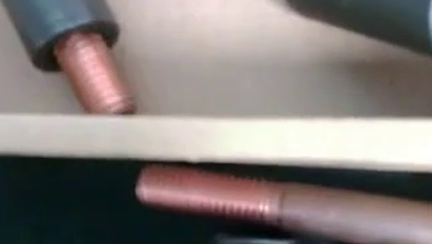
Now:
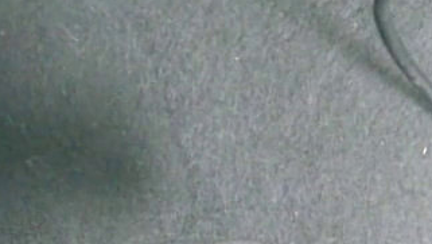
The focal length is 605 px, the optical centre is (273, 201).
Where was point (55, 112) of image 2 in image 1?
out of view
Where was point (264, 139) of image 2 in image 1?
out of view
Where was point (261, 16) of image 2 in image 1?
out of view
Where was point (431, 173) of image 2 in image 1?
out of view
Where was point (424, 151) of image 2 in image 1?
out of view
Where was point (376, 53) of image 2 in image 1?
out of view
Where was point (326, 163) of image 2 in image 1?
out of view
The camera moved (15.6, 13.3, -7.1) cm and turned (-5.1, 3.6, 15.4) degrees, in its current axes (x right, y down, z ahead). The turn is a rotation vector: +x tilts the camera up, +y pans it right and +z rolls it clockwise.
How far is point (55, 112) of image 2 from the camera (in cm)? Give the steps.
Same point in image 1: out of view, so can't triangulate
Depth by eye ~ 19.0 cm
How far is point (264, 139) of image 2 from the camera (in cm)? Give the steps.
Same point in image 1: out of view, so can't triangulate
Depth by eye ~ 18.7 cm
